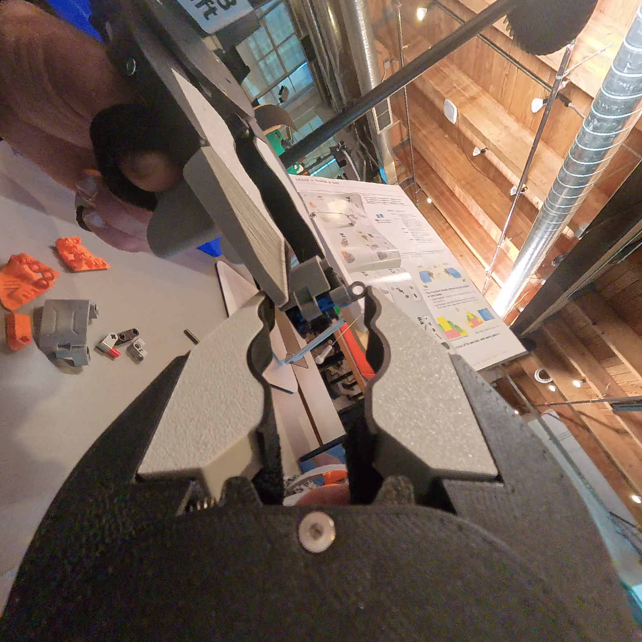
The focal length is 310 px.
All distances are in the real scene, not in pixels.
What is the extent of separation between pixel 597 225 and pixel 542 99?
1.799 meters

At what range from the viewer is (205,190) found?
118mm

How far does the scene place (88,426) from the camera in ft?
0.642

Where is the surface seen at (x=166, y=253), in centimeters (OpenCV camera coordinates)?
(-7.2, -3.1, 14.1)

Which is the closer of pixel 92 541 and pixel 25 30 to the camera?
pixel 92 541

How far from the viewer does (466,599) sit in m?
0.043

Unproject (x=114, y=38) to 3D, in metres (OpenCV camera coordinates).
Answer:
(-0.078, -0.106, 0.115)

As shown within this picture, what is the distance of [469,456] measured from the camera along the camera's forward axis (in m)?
0.065

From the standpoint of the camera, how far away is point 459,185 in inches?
193.07

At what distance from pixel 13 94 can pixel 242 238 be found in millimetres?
135

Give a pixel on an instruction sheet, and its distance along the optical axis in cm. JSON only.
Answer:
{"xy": [402, 262], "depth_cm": 53.4}

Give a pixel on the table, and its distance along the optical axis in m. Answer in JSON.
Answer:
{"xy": [33, 409], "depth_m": 0.174}

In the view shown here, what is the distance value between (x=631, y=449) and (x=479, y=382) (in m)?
7.325

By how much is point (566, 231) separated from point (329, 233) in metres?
4.400

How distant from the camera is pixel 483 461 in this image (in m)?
0.064

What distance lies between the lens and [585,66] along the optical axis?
223.7 centimetres

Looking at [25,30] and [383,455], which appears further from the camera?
[25,30]

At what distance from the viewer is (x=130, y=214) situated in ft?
0.554
